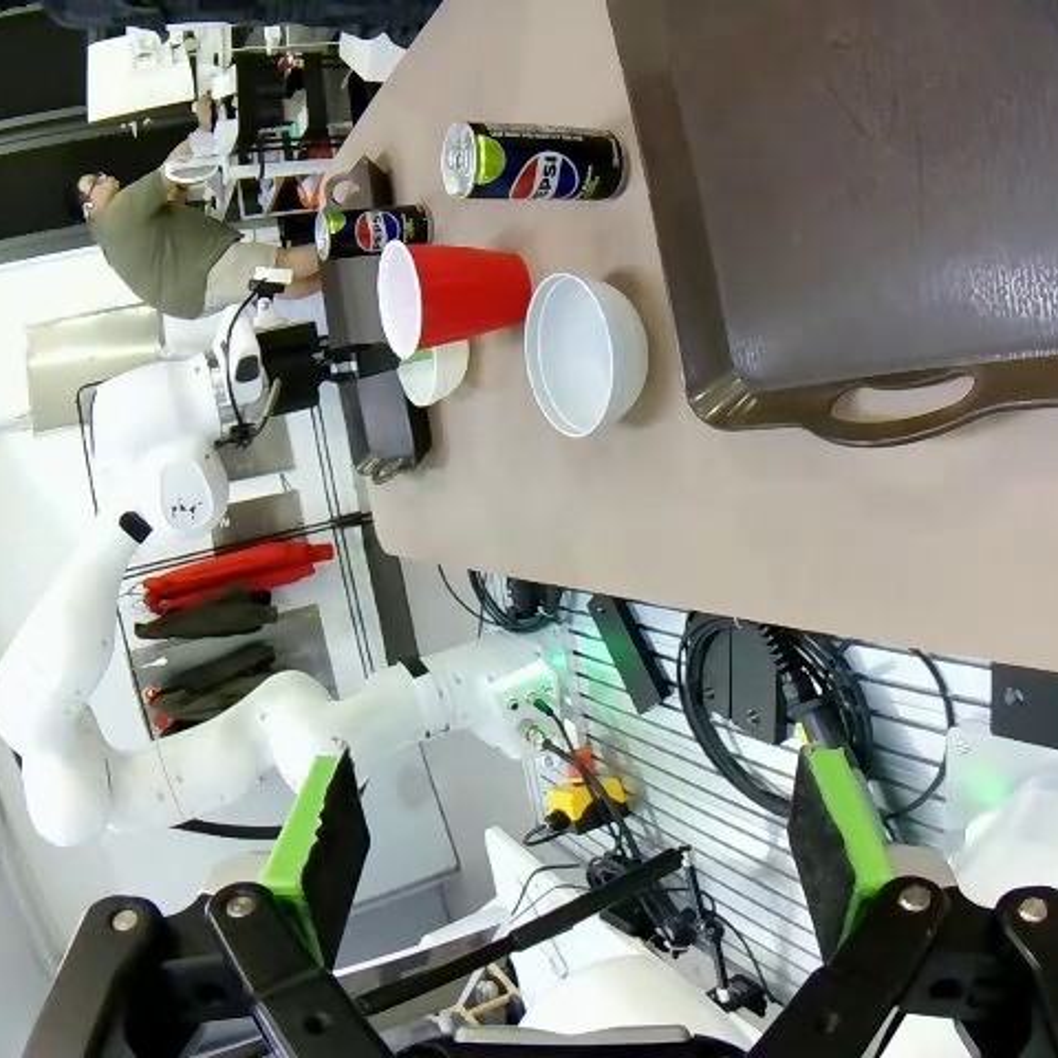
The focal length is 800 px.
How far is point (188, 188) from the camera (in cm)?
276.6
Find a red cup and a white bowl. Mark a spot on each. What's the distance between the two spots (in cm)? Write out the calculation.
Red cup: at (446, 296), depth ≈ 59.9 cm
White bowl: at (583, 347), depth ≈ 58.7 cm
Gap in the image plane ≈ 11.5 cm
Depth gap = 59.9 - 58.7 = 1.2 cm
Straight-line distance = sqrt(gap in the image plane^2 + depth gap^2) = sqrt(11.5^2 + 1.2^2) = 11.6 cm
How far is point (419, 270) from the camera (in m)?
0.582
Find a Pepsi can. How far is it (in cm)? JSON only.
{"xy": [490, 159], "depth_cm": 44.6}
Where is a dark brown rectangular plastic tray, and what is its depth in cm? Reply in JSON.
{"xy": [895, 188], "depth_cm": 32.8}
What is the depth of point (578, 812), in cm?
98.1
